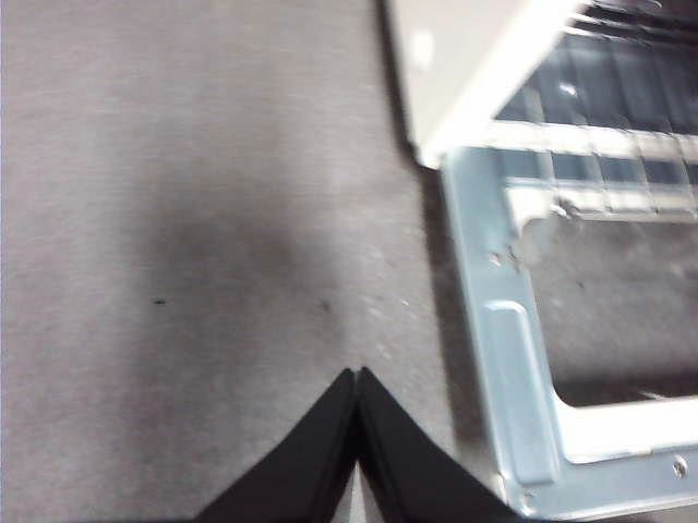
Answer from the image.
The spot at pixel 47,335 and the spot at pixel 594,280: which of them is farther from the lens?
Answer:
the spot at pixel 594,280
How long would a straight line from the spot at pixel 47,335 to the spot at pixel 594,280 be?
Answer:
about 11 inches
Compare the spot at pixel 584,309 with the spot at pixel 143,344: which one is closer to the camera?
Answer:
the spot at pixel 143,344
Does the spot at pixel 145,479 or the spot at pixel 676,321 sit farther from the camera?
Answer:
the spot at pixel 676,321
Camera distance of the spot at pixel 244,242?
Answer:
about 10 inches
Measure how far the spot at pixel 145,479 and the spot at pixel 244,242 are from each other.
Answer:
about 4 inches
